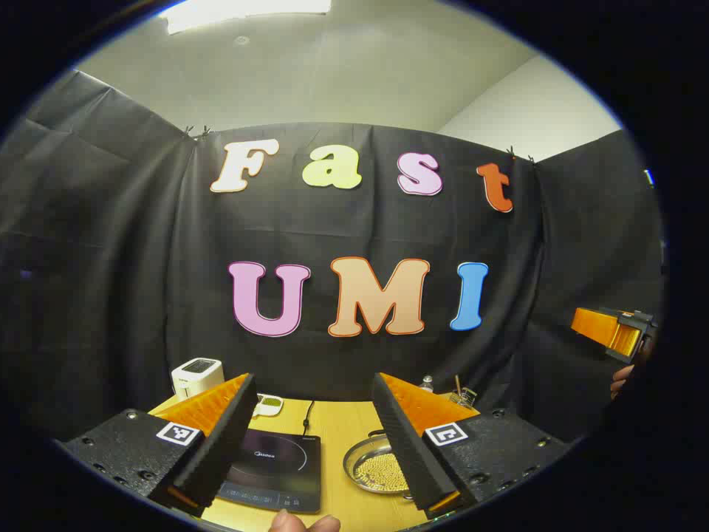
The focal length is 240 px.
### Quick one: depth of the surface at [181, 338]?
Approximately 0.668 m.

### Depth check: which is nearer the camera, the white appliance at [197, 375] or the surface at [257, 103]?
The white appliance at [197, 375].

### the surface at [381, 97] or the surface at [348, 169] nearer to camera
The surface at [348, 169].

